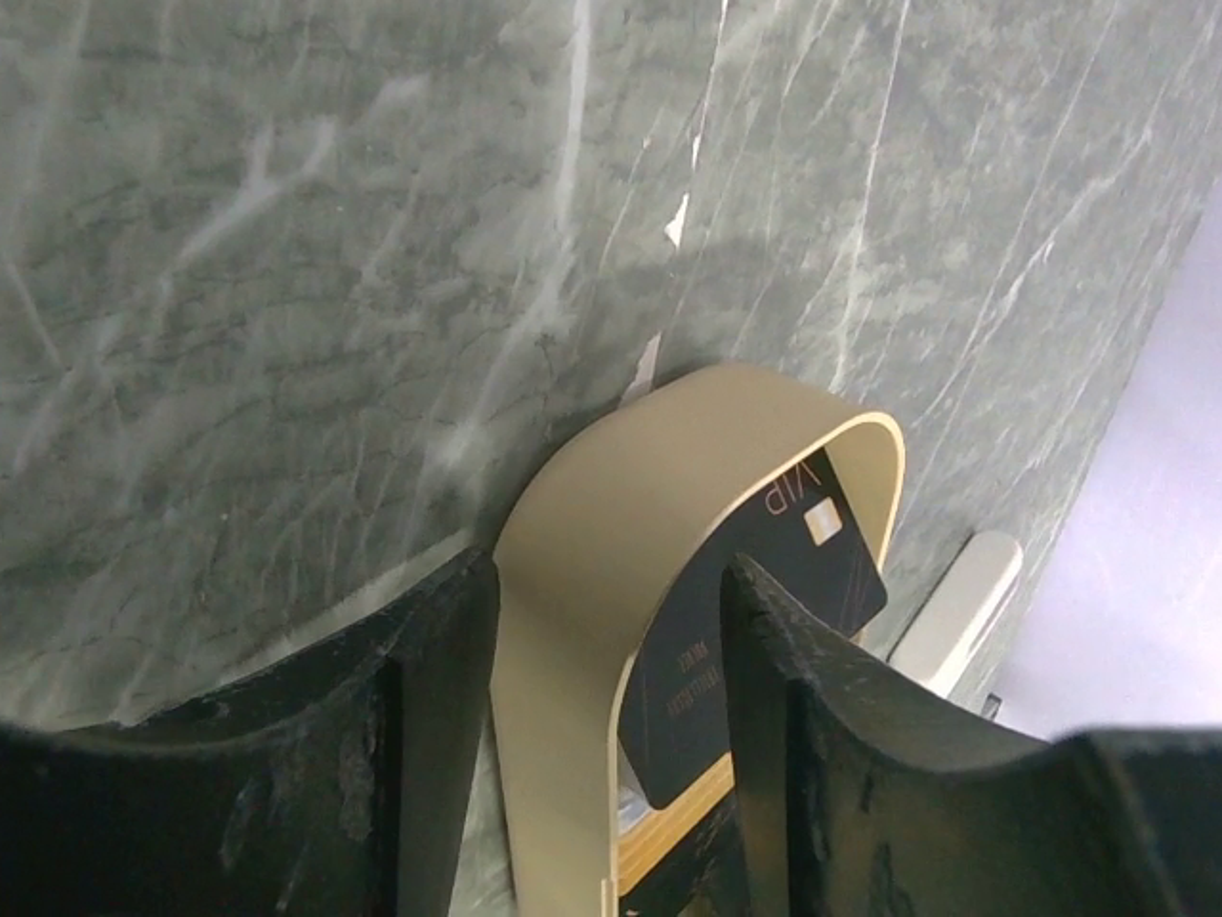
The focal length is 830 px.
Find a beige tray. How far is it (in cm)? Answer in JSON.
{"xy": [629, 497], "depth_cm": 15.1}
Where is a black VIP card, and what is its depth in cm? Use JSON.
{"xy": [793, 526], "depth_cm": 19.3}
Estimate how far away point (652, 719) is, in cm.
16.8
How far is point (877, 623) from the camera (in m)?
0.395
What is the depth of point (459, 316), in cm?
13.8
